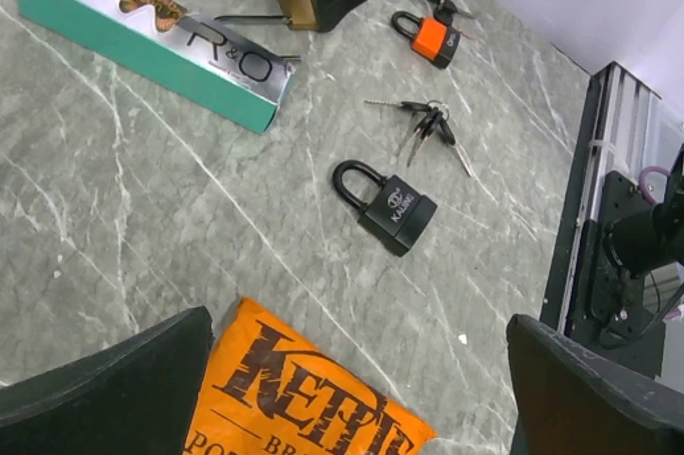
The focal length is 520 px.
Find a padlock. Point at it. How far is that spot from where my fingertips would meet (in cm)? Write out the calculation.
Where the fingertips would meet: at (358, 324), depth: about 14.9 cm
Padlock: at (399, 212), depth: about 42.2 cm
Ahead = object depth - fingertip depth = 42.2 - 14.9 = 27.3 cm
Right of the fingertips: about 2.3 cm
Down from the fingertips: about -5.8 cm
Straight-line distance = sqrt(ahead^2 + right^2 + down^2) = sqrt(27.3^2 + 2.3^2 + (-5.8)^2) = 28.0 cm
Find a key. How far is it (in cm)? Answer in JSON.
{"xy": [446, 133], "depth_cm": 49.8}
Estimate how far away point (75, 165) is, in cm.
34.7
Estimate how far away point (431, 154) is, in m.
0.495
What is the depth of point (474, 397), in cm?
43.0
